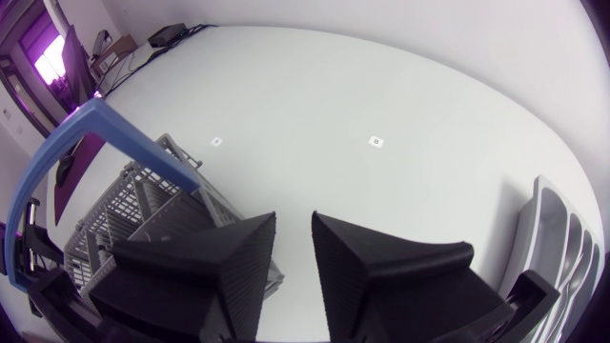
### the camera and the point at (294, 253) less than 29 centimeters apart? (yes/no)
Yes.

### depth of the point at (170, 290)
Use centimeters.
~3.5 centimeters.

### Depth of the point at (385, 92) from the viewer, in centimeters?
~31.4 centimeters.

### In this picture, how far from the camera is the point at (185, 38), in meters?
~0.691 meters.

